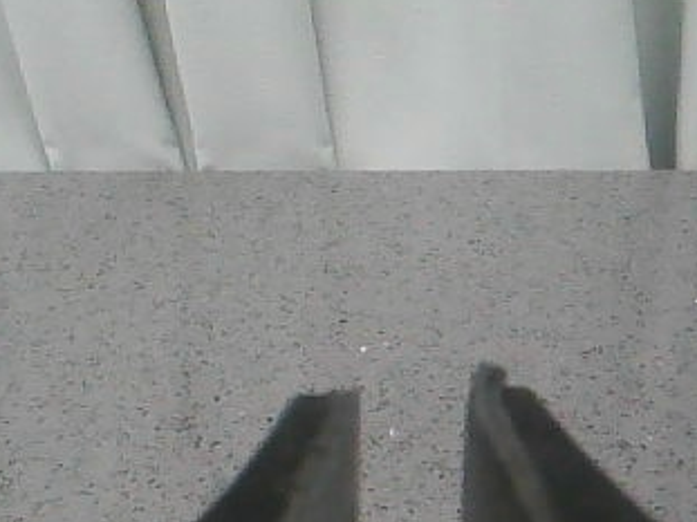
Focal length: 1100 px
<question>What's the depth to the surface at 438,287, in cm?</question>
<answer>58.3 cm</answer>
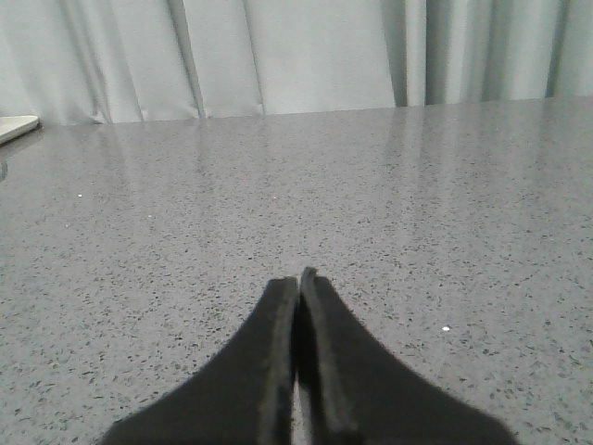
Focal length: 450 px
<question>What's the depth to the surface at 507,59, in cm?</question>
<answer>67.0 cm</answer>
